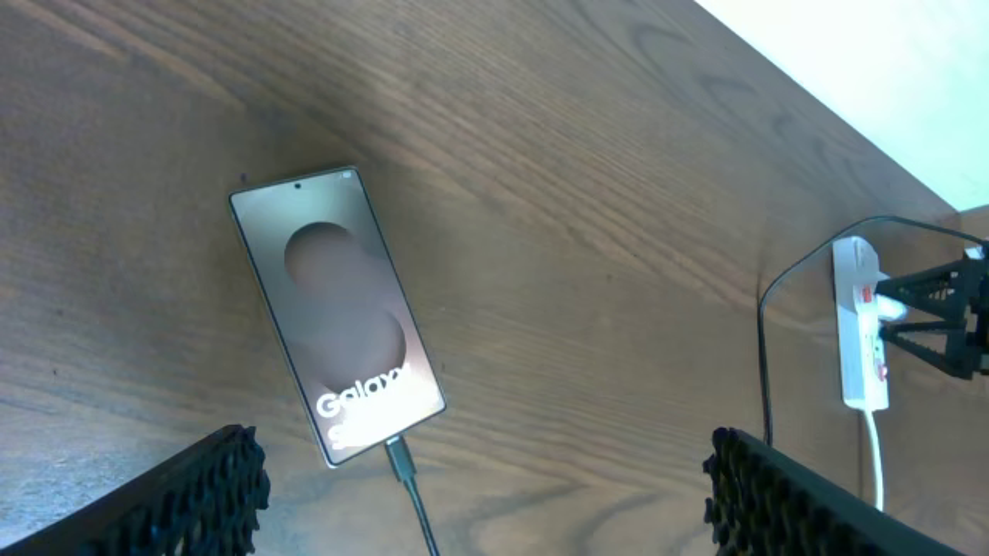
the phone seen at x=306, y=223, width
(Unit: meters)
roughly 0.074 m
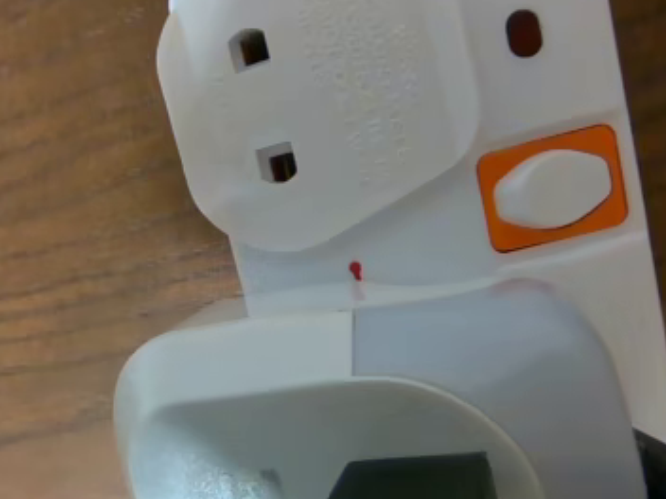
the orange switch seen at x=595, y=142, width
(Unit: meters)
roughly 0.022 m
